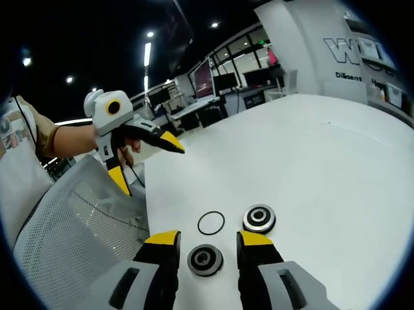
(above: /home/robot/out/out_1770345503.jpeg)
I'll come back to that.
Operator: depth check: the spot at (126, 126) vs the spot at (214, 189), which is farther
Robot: the spot at (214, 189)
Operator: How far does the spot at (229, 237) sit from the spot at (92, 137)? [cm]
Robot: roughly 29.7 centimetres
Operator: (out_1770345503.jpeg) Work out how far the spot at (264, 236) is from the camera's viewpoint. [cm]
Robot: roughly 14.9 centimetres
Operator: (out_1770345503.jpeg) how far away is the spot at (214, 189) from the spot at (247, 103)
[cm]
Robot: roughly 203.1 centimetres
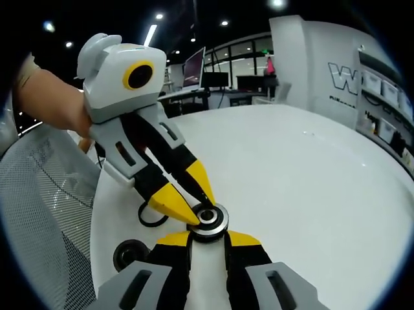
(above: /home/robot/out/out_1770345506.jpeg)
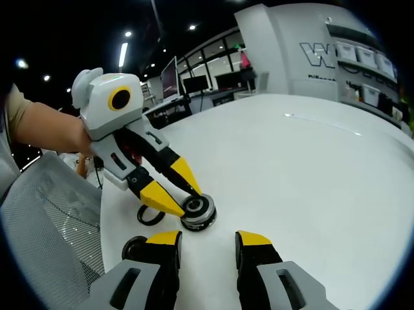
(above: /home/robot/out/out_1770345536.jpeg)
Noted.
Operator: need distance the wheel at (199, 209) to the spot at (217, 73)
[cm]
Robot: roughly 403.6 centimetres
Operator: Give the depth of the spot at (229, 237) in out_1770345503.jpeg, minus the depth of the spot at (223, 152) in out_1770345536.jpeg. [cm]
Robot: -10.7 centimetres
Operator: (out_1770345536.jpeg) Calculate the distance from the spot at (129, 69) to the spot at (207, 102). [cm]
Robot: roughly 308.8 centimetres
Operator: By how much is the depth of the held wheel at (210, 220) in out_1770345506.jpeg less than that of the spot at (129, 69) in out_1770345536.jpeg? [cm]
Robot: 272.3 centimetres
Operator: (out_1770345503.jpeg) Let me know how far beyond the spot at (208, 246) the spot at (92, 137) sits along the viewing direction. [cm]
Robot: roughly 4.7 centimetres
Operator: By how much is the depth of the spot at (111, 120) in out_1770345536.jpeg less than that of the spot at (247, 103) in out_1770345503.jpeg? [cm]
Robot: 182.7 centimetres
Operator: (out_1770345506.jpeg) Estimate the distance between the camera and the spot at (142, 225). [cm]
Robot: roughly 13.8 centimetres
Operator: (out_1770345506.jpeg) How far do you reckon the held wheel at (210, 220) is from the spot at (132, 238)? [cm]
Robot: roughly 9.4 centimetres
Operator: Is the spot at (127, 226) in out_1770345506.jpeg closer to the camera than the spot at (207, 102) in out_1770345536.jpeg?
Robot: yes
